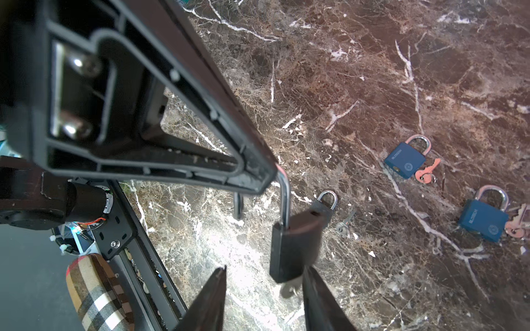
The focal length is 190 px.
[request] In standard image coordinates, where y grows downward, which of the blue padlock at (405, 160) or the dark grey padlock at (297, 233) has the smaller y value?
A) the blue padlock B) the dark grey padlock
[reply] A) the blue padlock
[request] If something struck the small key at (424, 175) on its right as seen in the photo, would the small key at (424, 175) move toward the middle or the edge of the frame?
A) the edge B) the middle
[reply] B) the middle
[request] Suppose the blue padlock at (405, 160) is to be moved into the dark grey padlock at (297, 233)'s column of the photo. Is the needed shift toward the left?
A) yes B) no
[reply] A) yes
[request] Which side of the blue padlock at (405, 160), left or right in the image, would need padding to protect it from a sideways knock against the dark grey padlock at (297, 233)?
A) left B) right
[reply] A) left
